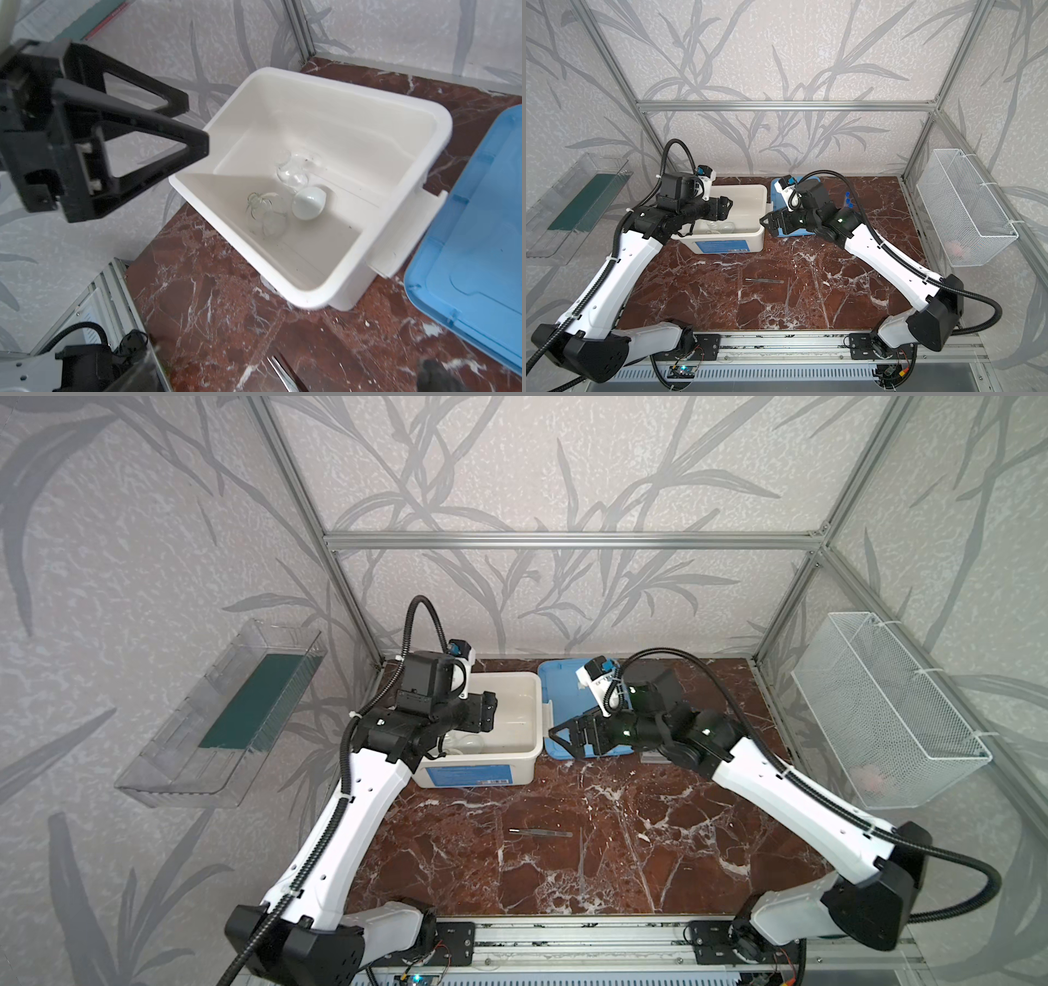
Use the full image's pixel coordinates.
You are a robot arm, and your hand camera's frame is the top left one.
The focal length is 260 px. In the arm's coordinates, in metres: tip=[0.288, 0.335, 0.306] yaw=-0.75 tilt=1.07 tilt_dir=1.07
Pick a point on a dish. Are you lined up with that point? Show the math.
Dish: pixel (308, 204)
Going straight down, the gripper lands at: (377, 386)
Error right in the image ≈ -0.071 m
Error up in the image ≈ 0.270 m
Image right, in the arm's axes = (cos(yaw), sin(yaw)) = (cos(-0.75), sin(-0.75)) = (0.732, -0.682)
Image up, in the arm's axes = (-sin(yaw), cos(yaw)) = (0.682, 0.732)
Move = error right × image right + error up × image up = -0.071 × (0.732, -0.682) + 0.270 × (0.682, 0.732) = (0.132, 0.246) m
New position = tip + move = (0.288, 0.335) + (0.132, 0.246) = (0.420, 0.581) m
Length of the move = √(0.132² + 0.246²) = 0.279 m
Lined up (within 0.02 m)? 0.279 ≥ 0.02, so no
